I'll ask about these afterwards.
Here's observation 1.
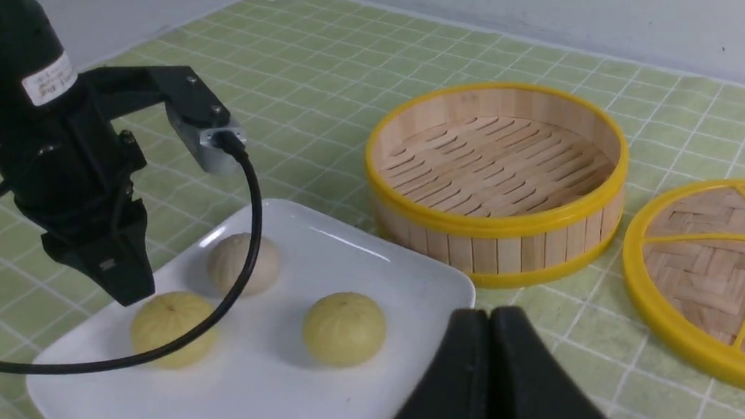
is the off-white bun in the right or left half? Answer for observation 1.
left
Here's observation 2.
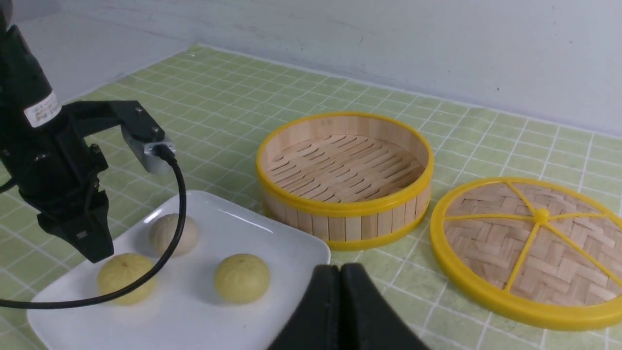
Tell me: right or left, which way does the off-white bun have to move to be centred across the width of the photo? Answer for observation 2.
right
